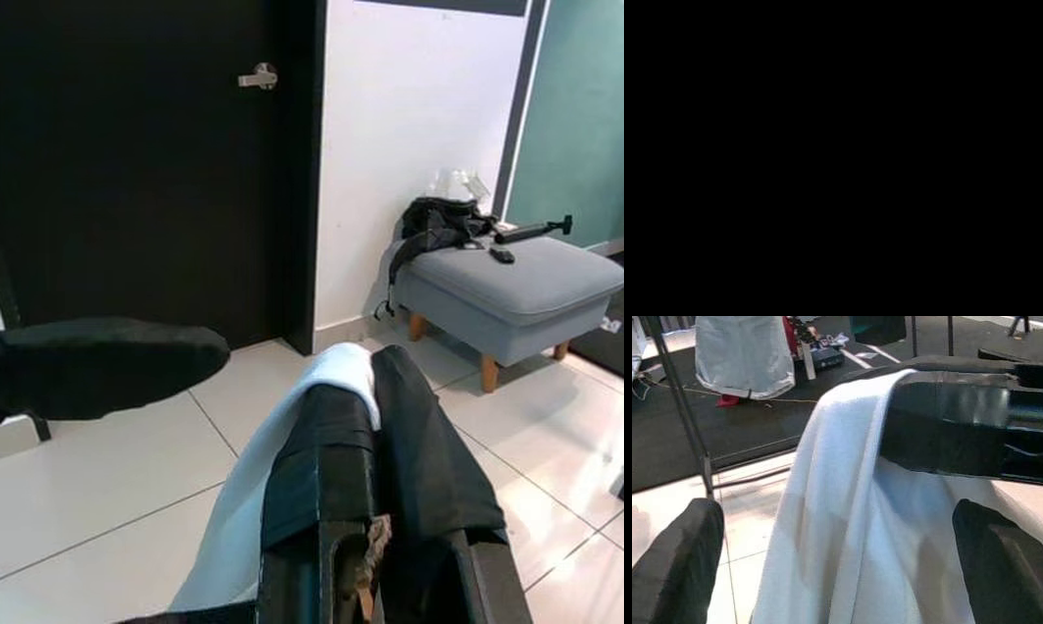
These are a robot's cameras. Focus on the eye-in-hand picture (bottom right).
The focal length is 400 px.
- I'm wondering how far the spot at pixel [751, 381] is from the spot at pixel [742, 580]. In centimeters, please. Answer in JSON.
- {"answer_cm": 58.1}
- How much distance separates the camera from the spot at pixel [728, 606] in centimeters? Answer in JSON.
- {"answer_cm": 109.6}
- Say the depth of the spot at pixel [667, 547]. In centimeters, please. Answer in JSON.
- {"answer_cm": 7.6}
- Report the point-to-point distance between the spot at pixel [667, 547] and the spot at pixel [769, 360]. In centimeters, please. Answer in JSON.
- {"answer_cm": 115.9}
